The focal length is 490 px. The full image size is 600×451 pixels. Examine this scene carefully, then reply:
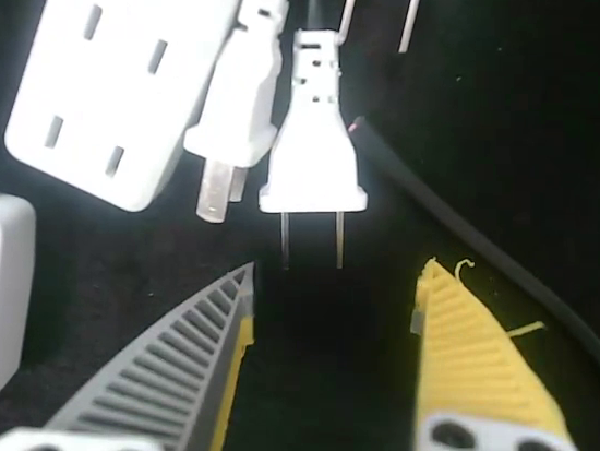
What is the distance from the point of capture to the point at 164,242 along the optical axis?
12.3 centimetres

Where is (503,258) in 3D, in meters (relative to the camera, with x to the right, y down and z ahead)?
(0.053, 0.008, 0.129)

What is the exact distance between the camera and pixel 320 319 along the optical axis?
0.133m

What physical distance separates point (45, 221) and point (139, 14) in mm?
59

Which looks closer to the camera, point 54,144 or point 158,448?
point 158,448

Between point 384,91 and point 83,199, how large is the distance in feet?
0.246

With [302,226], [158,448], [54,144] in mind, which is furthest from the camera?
[302,226]

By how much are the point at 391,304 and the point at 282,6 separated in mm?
79

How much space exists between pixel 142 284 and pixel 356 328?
0.187 ft

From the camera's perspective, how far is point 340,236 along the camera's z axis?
0.122 meters

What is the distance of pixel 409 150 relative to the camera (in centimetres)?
11.8

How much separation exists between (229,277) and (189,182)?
0.025 meters

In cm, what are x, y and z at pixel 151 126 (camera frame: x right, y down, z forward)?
(-2.8, -1.9, 9.3)

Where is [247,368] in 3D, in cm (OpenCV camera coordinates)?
(-1.4, 3.9, 13.7)

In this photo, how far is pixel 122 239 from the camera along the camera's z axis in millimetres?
122

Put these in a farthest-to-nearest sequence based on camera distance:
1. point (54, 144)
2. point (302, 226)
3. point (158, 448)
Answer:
point (302, 226), point (54, 144), point (158, 448)

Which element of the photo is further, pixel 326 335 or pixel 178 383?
pixel 326 335

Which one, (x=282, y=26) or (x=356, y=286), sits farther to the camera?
(x=356, y=286)

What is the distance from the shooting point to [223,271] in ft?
0.415

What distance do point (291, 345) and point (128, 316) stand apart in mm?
43

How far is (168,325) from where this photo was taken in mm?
101

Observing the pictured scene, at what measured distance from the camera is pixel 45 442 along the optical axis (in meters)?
0.071

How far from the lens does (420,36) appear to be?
0.110 m
